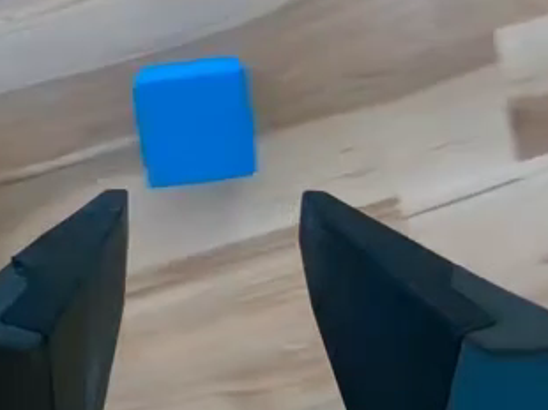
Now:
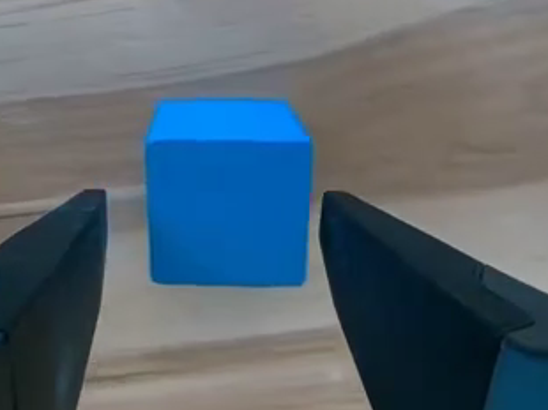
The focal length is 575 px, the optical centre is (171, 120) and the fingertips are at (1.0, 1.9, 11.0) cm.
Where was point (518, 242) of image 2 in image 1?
[410, 139]
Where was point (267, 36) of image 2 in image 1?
[209, 12]
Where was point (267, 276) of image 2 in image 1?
[230, 170]
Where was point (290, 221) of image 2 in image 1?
[239, 128]
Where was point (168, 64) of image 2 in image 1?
[142, 42]
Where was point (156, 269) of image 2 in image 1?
[152, 180]
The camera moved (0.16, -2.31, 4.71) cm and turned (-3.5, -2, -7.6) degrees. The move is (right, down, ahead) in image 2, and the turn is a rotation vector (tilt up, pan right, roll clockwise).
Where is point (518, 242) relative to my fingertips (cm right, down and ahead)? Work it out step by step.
Match in image 1: (410, 139)
Lens distortion: small
With the camera's turn undone = (410, 139) rotated by (3.5, 2, 7.6) degrees = (431, 137)
Parallax in y = 137 - 242 = -105 px
Pixels from centre = 137 - 120 = 17 px
Depth = (focal length × move down - pixels from centre × move ahead) / parallax = (575 × (-2.31) - 17 × 4.71) / (-105) = (-1328.25 - 80.07) / (-105) = -1408.32 / (-105) = 13.4 cm
Right of the camera = (x - centre x) × depth / focal length = (518 - 171) × 13.4 / 575 = 8.1 cm
Down from the camera = (y - centre y) × depth / focal length = (242 - 120) × 13.4 / 575 = 2.8 cm
From the fingertips = (right, down, depth) - fingertips = (8.1, 2.8, 13.4) - (1.0, 1.9, 11.0) = (7.1, 0.9, 2.4) cm
Between the fingers? no
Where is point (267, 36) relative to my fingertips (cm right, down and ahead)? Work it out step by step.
Match in image 1: (209, 12)
Lens distortion: small
With the camera's turn undone = (209, 12) rotated by (3.5, 2, 7.6) degrees = (246, -18)
Parallax in y = -18 - 36 = -54 px
Pixels from centre = -18 - 120 = -138 px
Depth = (focal length × move down - pixels from centre × move ahead) / parallax = (575 × (-2.31) - (-138) × 4.71) / (-54) = (-1328.25 - (-649.98)) / (-54) = -678.27 / (-54) = 12.6 cm
Right of the camera = (x - centre x) × depth / focal length = (267 - 171) × 12.6 / 575 = 2.1 cm
Down from the camera = (y - centre y) × depth / focal length = (36 - 120) × 12.6 / 575 = -1.8 cm
From the fingertips = (right, down, depth) - fingertips = (2.1, -1.8, 12.6) - (1.0, 1.9, 11.0) = (1.1, -3.7, 1.6) cm
Between the fingers? no
